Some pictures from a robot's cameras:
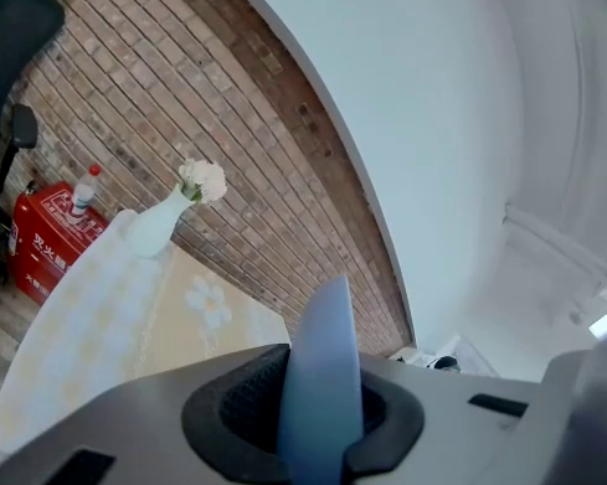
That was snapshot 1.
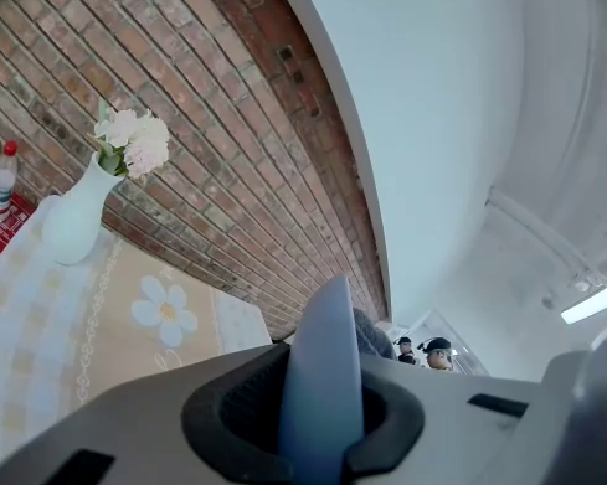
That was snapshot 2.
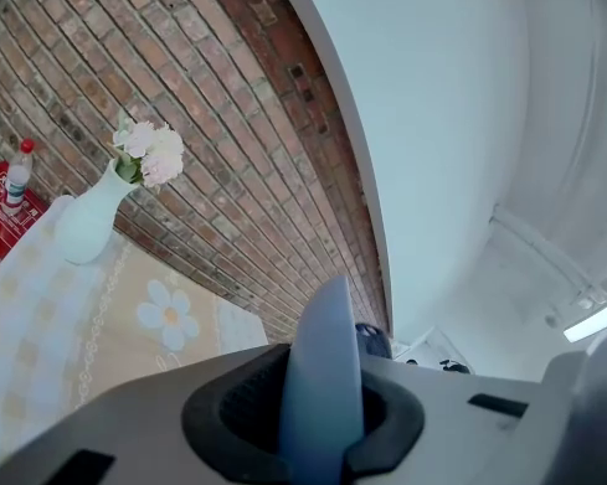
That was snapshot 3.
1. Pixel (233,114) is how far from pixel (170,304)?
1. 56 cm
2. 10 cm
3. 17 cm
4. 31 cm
1
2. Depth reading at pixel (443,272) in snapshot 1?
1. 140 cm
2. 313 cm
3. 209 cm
1
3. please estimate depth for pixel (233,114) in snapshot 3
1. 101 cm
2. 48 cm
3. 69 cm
2
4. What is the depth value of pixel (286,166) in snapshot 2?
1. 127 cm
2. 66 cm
2
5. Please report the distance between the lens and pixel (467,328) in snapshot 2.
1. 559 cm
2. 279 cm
2
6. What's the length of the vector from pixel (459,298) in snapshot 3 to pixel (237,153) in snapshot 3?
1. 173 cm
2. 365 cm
2
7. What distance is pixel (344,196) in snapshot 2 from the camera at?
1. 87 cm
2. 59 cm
1
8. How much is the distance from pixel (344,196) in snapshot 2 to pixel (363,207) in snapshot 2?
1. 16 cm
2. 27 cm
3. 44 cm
1
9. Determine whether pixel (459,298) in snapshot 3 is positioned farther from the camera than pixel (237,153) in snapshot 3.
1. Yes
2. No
1
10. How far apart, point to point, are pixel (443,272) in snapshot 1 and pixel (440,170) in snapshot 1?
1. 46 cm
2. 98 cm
2
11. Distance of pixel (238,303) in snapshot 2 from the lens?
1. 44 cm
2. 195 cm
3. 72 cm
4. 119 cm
3
